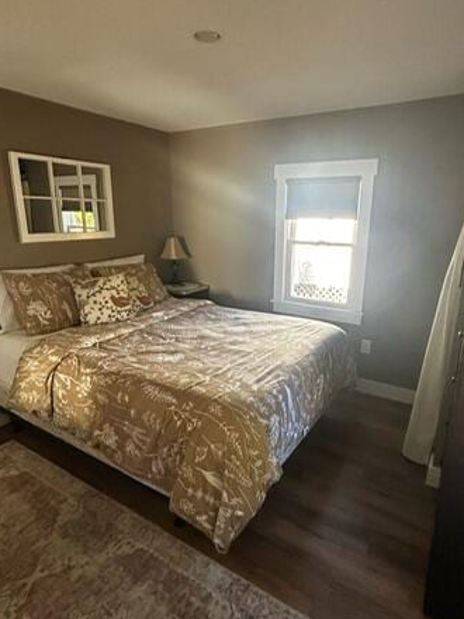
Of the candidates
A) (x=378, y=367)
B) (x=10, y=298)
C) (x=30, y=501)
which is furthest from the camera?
(x=378, y=367)

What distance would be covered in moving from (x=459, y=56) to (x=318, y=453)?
2.46 m

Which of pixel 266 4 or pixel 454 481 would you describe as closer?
pixel 454 481

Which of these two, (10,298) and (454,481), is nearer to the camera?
(454,481)

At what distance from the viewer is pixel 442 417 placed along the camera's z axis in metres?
2.08

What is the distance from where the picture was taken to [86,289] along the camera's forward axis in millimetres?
2772

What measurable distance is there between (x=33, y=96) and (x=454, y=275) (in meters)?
3.19

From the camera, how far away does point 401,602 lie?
1.43 meters

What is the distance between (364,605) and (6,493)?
1911 millimetres

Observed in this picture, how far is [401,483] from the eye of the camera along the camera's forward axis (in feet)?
6.78

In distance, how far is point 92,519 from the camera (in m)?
1.88

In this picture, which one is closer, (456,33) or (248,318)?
(456,33)

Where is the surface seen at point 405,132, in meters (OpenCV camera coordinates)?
(1.31, -1.33, 2.63)

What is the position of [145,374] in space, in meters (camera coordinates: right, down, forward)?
(-0.43, 0.34, 1.88)

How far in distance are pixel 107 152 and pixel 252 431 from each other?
2.90 meters

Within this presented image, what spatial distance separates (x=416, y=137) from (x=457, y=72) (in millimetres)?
541

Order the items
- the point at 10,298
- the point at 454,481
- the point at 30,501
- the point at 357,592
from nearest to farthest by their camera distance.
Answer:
1. the point at 454,481
2. the point at 357,592
3. the point at 30,501
4. the point at 10,298

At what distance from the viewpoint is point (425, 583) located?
1.43 metres

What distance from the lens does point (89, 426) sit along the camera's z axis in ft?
6.57

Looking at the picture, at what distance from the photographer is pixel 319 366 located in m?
2.25

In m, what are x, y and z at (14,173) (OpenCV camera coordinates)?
(-1.56, -0.98, 2.71)

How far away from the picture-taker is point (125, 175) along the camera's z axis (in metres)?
3.53

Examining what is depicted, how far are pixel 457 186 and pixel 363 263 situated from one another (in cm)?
87
